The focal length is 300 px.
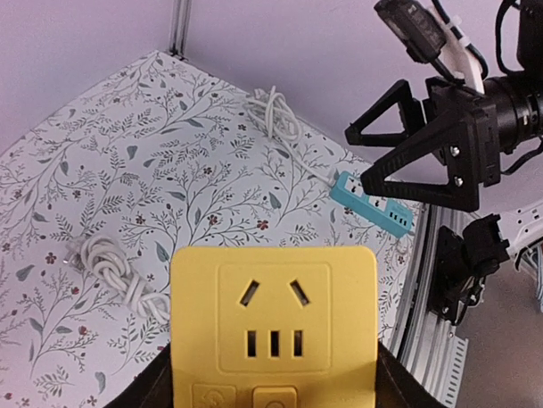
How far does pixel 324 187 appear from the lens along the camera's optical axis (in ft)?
1.758

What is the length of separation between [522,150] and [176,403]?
27.70 inches

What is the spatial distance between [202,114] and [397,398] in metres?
0.562

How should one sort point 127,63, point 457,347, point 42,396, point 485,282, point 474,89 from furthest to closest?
point 127,63 > point 485,282 > point 457,347 > point 42,396 > point 474,89

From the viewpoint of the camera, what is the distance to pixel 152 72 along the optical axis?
0.586 metres

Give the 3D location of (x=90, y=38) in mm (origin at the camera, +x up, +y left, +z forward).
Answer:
(305, 336, 438)

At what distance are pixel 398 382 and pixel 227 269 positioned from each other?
5.6 cm

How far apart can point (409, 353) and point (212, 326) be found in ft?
1.467

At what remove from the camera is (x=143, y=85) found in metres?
0.558

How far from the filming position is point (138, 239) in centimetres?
39.0

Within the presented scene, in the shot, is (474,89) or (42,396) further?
(42,396)

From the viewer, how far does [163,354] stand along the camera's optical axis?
81 millimetres

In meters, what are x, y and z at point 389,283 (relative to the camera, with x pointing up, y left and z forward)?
(-0.131, -0.193, 0.463)

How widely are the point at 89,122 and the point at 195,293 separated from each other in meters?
0.529

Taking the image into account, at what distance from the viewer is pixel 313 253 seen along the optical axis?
82mm

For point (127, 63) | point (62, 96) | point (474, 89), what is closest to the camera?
point (474, 89)

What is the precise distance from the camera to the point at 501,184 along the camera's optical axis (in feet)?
1.851

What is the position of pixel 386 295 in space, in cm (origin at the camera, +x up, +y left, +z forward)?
(-14.6, -18.4, 45.0)

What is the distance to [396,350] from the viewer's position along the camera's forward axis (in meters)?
0.414

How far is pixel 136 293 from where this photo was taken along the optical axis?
0.304 metres

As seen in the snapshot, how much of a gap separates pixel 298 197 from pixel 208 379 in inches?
17.38

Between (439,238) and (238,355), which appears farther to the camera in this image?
(439,238)

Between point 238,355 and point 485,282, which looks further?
point 485,282
